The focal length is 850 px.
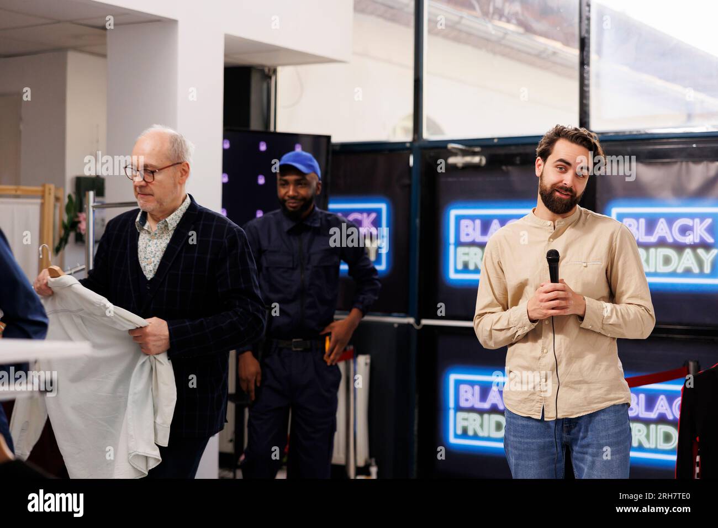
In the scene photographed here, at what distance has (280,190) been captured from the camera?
171 inches

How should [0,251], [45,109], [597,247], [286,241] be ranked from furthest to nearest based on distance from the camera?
[45,109] > [286,241] > [597,247] > [0,251]

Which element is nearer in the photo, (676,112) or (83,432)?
(83,432)

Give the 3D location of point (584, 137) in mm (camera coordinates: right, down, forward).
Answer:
(747, -420, 2814)

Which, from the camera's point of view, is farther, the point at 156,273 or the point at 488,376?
the point at 488,376

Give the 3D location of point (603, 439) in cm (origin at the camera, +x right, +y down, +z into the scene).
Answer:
(76, 54, 262)

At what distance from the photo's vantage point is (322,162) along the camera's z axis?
497 centimetres

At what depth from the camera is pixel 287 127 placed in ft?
18.4

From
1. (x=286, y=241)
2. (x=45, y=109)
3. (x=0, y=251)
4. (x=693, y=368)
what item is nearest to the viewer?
(x=0, y=251)

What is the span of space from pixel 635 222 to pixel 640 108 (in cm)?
63

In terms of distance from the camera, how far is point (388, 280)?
515cm

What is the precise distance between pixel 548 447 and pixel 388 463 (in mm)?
2473

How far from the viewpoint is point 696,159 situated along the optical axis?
442 centimetres

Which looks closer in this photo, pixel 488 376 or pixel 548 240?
pixel 548 240

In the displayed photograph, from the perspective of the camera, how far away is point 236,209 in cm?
477

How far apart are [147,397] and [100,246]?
0.58 metres

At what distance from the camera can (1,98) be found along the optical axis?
5555mm

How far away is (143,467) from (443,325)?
2.52 m

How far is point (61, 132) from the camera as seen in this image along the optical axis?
5.30 meters

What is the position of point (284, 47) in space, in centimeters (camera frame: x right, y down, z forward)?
(-43, -123, 484)

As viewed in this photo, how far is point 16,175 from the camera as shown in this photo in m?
5.55

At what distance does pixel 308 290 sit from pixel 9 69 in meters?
2.70

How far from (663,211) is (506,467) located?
65.2 inches
